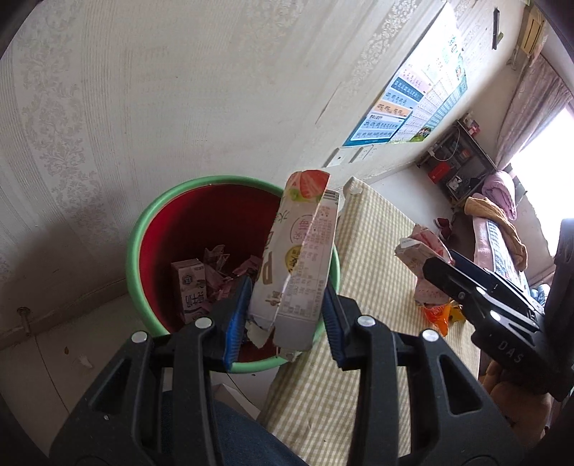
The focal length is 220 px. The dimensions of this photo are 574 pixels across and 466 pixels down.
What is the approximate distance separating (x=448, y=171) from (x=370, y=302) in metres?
2.504

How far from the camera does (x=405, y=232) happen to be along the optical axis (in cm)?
43.8

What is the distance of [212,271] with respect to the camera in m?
0.380

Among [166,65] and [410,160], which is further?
[410,160]

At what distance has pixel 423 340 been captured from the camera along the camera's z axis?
6.2cm

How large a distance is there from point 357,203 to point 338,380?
0.321 metres

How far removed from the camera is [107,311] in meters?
0.461

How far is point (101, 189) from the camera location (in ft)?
0.791

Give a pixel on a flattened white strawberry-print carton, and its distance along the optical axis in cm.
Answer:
[300,258], 10.7 cm

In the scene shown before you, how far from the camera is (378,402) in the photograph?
4.1 cm

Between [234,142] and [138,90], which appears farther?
[234,142]

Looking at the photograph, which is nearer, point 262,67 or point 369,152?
point 262,67

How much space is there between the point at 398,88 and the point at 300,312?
0.690 metres

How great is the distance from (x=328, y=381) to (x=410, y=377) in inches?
8.10

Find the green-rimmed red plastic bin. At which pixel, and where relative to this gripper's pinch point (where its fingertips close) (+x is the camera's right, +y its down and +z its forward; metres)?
[144, 229], offset (-0.149, -0.029, 0.068)

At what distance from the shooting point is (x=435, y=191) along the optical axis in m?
1.935

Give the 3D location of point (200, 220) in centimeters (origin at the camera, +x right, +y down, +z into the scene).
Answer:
(-13.4, -0.5, 33.1)

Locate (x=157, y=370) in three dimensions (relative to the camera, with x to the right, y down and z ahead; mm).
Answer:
(-49, 56, 60)

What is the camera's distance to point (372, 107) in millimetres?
529
